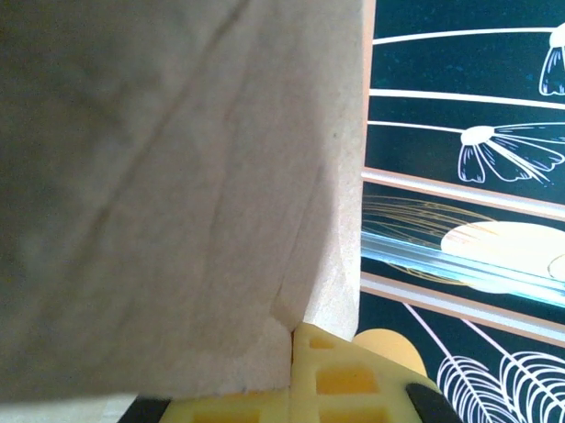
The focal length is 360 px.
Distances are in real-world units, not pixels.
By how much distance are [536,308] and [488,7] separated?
643mm

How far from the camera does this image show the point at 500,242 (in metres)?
0.652

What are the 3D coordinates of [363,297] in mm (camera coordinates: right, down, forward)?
(173, 185, 779)

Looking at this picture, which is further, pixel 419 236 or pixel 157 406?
pixel 419 236

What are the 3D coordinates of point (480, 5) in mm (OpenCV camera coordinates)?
(171, -178, 312)

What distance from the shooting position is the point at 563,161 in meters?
0.436

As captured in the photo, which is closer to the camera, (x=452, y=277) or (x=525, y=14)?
(x=525, y=14)

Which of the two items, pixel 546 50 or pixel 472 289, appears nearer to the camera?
pixel 546 50

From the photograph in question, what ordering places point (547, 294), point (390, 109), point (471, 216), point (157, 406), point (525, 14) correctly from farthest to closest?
point (547, 294)
point (471, 216)
point (390, 109)
point (525, 14)
point (157, 406)

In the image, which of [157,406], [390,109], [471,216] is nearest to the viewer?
[157,406]

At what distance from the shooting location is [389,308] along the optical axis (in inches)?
30.00

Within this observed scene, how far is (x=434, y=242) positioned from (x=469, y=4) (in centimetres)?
51.4

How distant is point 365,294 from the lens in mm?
781

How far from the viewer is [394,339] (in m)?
0.734

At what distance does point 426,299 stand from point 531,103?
0.484 m

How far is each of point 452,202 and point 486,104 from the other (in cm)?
22.4

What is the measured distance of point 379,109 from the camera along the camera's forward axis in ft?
1.511

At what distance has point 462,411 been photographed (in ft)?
2.172

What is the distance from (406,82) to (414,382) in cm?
40.4

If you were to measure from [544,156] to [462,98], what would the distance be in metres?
0.136

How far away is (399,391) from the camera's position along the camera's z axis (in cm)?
6.1

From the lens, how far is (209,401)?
0.059 m

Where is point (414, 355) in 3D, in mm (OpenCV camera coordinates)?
(262, 285, 716)
